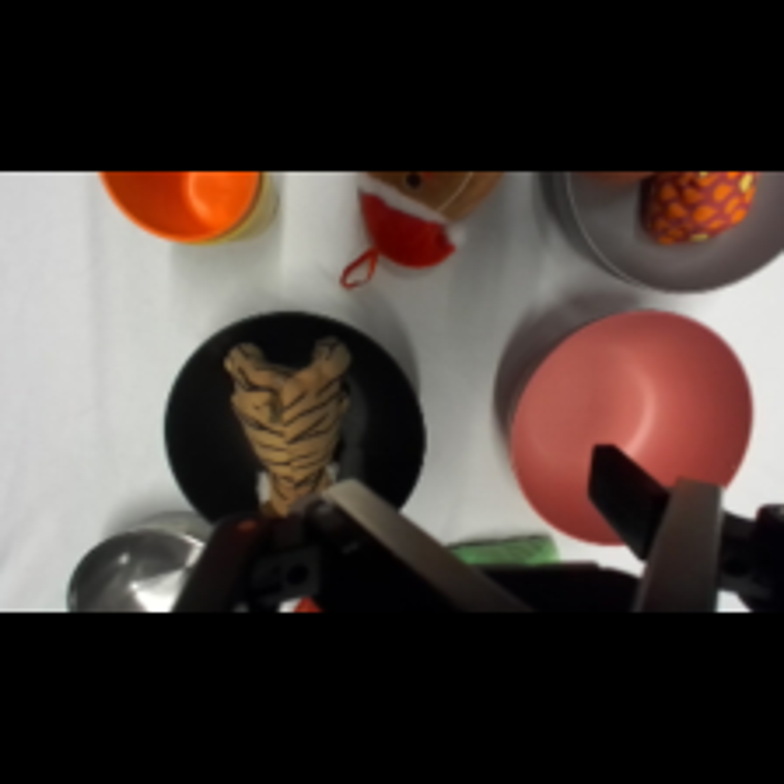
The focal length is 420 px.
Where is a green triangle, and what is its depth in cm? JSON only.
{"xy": [509, 551], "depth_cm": 36.8}
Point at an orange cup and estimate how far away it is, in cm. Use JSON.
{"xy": [183, 197], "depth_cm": 30.2}
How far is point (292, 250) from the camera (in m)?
0.32
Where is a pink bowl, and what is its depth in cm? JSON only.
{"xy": [631, 421], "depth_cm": 36.0}
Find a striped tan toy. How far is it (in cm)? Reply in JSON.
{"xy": [288, 411], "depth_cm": 25.9}
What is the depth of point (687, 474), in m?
0.33
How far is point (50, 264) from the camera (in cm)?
31.2
